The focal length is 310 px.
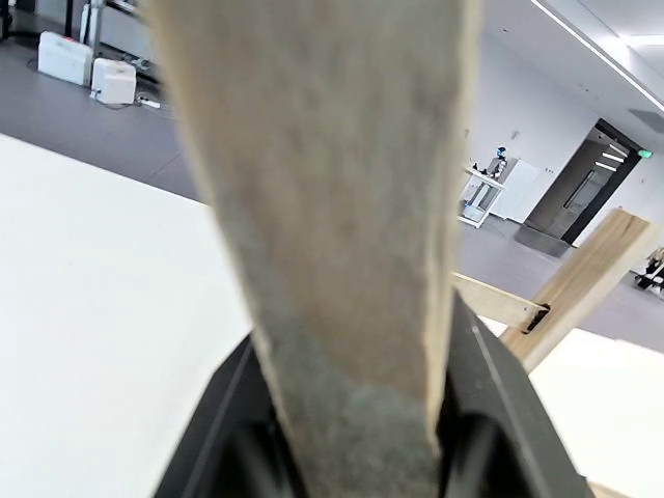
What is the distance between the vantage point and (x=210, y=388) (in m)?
0.064

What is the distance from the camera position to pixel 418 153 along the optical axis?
0.042 meters

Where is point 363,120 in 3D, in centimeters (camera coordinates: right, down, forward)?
(0.3, -1.9, 4.0)

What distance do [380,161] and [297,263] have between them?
0.018 meters

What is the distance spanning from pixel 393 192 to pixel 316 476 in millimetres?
55

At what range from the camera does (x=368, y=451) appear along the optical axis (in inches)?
2.25

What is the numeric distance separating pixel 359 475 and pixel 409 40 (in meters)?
0.070

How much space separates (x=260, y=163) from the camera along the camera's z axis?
42 mm

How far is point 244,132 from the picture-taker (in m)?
0.041

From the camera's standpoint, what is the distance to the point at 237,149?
4.2 centimetres

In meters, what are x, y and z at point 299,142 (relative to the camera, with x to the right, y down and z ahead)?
(-0.006, -0.016, 0.041)

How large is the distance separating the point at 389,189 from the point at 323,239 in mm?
12

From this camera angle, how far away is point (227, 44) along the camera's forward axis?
0.037 metres

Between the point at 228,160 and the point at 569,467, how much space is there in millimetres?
70

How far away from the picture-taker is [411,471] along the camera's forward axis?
5.8cm

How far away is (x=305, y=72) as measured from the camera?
0.038 meters

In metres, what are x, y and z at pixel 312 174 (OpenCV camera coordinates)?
(-0.004, -0.012, 0.042)
